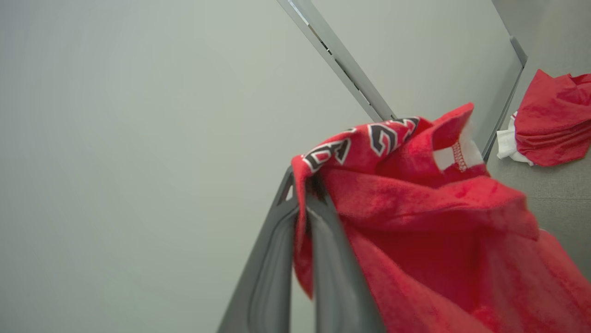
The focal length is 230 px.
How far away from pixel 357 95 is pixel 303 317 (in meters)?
0.585

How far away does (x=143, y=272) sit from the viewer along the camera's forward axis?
0.391 m

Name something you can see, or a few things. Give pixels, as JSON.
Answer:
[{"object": "cloth", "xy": [438, 231]}]

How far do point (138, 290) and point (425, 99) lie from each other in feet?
3.005

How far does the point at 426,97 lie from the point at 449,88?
13.2 cm

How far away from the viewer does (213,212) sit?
1.470 ft

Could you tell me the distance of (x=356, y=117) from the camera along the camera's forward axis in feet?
2.079

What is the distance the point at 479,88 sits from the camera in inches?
34.67

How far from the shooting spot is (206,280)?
0.441 meters

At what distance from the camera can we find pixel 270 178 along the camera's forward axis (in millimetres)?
507

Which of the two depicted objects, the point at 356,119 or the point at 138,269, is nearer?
the point at 138,269

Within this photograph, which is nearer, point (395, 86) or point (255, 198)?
point (255, 198)

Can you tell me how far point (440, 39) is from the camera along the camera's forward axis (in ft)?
2.628

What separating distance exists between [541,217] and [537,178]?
2.70 inches

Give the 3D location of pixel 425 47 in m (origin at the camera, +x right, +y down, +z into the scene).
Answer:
(0.448, -0.386, 0.770)

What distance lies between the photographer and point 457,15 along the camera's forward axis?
846 mm

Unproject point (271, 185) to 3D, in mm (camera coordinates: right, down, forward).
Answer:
(-53, 58, 508)

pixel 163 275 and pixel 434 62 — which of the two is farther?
pixel 434 62
